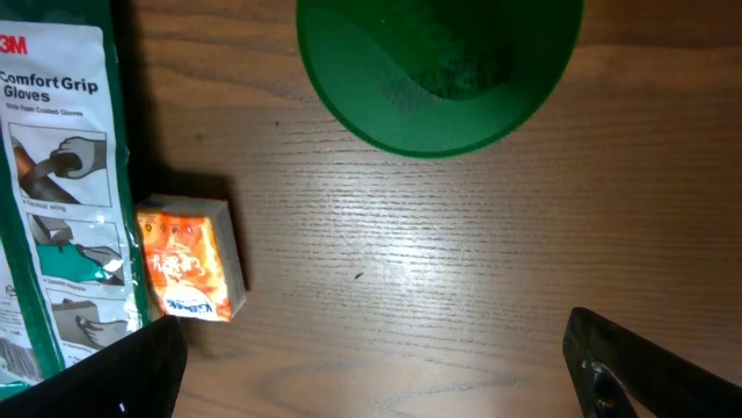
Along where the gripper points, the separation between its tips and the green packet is 10.2 centimetres.
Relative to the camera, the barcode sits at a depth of 25.1 centimetres.
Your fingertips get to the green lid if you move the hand 1.6 centimetres to the right, 6.3 centimetres up and 2.6 centimetres forward.
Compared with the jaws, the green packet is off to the left.
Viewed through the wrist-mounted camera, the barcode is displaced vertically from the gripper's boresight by 12.4 centimetres down.
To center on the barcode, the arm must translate left.
